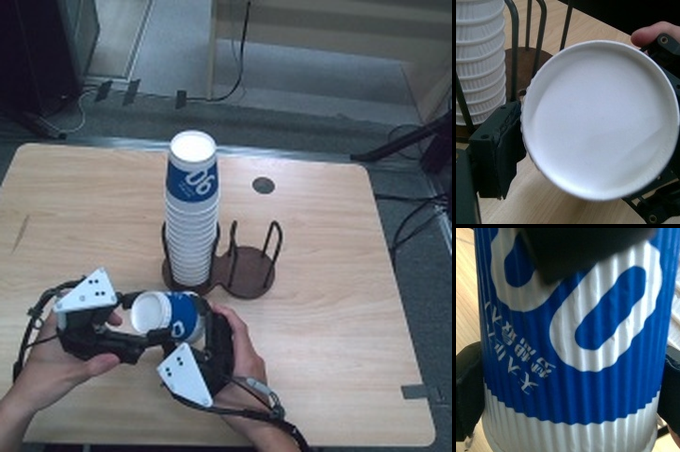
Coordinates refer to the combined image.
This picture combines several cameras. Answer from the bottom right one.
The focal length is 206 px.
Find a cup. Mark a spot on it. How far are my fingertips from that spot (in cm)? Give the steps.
Where the fingertips would meet: at (565, 353), depth: about 11.2 cm
Cup: at (571, 370), depth: about 5.3 cm
Forward = object depth - fingertip depth = 5.3 - 11.2 = -5.9 cm
Right of the fingertips: about -0.3 cm
Down from the fingertips: about 0.1 cm
Straight-line distance = sqrt(forward^2 + right^2 + down^2) = sqrt((-5.9)^2 + (-0.3)^2 + 0.1^2) = 5.9 cm
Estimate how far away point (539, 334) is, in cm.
5.2
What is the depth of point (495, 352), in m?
0.06
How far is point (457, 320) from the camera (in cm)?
21.6
